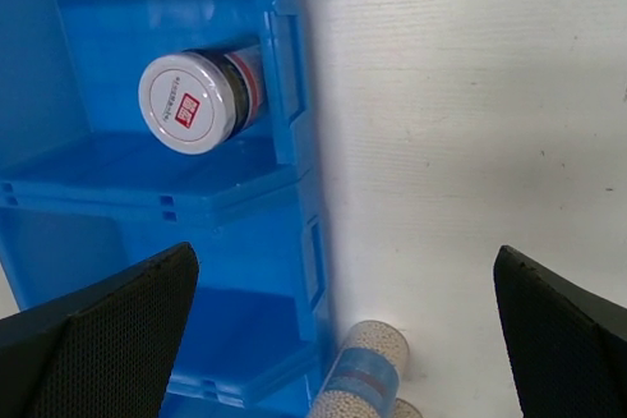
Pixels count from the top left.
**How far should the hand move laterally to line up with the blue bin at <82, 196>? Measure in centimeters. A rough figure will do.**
19 to the left

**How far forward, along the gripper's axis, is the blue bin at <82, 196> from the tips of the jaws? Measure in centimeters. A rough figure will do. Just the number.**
13

